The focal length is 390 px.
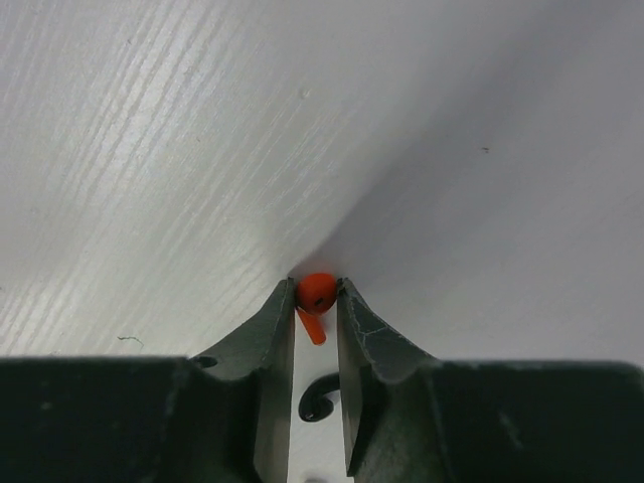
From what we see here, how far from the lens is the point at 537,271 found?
148 millimetres

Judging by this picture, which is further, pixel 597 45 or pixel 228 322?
pixel 228 322

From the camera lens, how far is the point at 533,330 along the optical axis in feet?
0.525

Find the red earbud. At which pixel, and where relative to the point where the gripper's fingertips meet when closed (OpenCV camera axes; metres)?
(315, 292), offset (-0.001, 0.001, -0.006)

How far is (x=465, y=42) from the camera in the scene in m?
0.115

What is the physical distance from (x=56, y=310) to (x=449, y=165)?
164 millimetres

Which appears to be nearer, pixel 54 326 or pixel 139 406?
pixel 139 406

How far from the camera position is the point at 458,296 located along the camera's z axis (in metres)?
0.153

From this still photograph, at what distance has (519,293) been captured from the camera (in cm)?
15.2

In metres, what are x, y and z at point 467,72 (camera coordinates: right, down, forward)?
(0.044, -0.052, 0.119)

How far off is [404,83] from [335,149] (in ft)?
0.096

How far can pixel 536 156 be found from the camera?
5.08 inches

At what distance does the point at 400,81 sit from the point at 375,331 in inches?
3.00

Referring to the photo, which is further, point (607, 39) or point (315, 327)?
point (315, 327)

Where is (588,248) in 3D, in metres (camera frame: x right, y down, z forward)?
(0.098, 0.002, 0.143)

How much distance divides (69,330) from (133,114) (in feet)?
0.325

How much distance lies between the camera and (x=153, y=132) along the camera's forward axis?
0.128 metres

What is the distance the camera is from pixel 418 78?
0.393 feet
